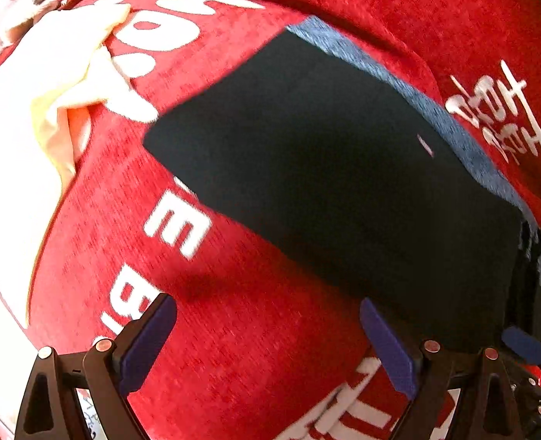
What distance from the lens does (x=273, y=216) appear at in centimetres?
13.6

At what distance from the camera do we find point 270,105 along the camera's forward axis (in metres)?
0.150

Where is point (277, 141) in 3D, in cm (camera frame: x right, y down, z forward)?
(0.4, -5.0, 14.5)

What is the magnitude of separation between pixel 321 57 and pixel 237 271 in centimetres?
18.2

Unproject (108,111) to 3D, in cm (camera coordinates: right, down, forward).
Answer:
(-14.0, -9.6, 15.5)

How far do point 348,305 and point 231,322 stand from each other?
0.078 meters

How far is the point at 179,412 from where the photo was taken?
120 mm

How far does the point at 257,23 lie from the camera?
19.3cm

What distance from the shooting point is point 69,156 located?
0.134 m

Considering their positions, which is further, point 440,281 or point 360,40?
point 360,40

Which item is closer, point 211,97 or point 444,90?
point 211,97

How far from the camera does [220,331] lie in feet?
0.445

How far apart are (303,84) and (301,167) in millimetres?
71

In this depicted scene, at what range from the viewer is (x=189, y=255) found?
0.143 metres

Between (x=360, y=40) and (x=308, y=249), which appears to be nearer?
(x=308, y=249)

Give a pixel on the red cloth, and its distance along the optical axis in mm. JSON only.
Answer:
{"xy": [250, 336], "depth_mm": 137}

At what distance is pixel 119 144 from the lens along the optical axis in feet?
0.496

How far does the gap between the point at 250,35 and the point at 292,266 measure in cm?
22.3
